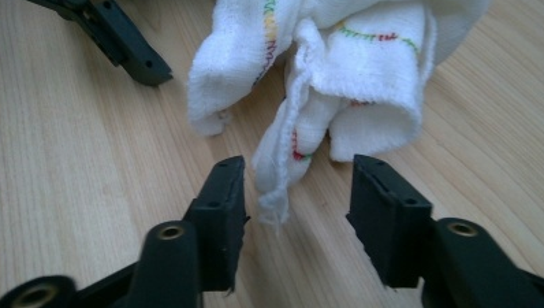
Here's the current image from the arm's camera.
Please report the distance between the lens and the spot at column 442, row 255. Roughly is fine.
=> Its depth is about 6 cm.
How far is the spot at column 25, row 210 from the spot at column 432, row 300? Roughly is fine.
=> They're about 15 cm apart.
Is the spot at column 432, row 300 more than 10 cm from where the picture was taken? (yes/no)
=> no
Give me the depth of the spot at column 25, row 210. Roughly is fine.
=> Maybe 12 cm.
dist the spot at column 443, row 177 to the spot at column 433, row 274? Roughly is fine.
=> Around 10 cm.
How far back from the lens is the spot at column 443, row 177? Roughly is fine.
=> Looks like 15 cm.
